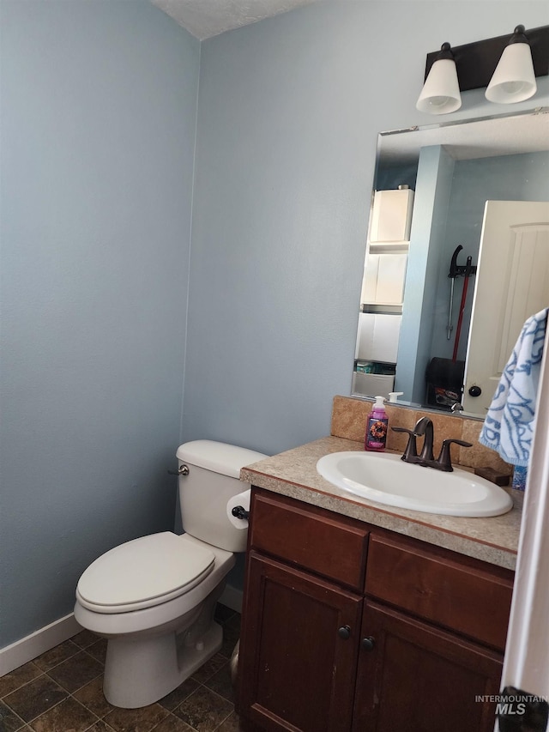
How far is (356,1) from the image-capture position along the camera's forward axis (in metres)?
1.66

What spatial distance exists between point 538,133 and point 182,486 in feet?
5.59

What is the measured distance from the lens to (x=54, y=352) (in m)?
1.66

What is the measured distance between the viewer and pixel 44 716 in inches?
57.6

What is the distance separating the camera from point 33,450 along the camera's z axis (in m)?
1.64

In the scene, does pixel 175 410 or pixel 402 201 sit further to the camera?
pixel 175 410

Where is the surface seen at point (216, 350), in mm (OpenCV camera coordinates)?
(-255, -68, 2090)

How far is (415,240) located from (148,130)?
3.74 feet

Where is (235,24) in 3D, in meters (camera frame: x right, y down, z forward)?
(-0.16, -1.38, 1.92)

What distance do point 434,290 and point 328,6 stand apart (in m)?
1.11

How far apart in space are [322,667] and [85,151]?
178 centimetres

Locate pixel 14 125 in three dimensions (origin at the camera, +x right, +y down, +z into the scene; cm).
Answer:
(-80, -74, 146)

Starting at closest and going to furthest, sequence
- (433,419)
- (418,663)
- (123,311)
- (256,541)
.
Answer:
1. (418,663)
2. (256,541)
3. (433,419)
4. (123,311)

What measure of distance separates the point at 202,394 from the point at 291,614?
3.63 ft

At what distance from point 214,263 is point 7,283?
839 mm

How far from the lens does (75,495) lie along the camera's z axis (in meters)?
1.80

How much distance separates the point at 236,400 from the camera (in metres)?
2.05

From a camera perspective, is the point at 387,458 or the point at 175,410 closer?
the point at 387,458

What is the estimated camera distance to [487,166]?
57.7 inches

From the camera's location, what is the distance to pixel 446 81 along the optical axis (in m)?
1.43

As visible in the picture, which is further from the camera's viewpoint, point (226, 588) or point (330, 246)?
point (226, 588)

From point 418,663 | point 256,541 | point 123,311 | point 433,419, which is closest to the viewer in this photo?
point 418,663

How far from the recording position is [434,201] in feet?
5.13
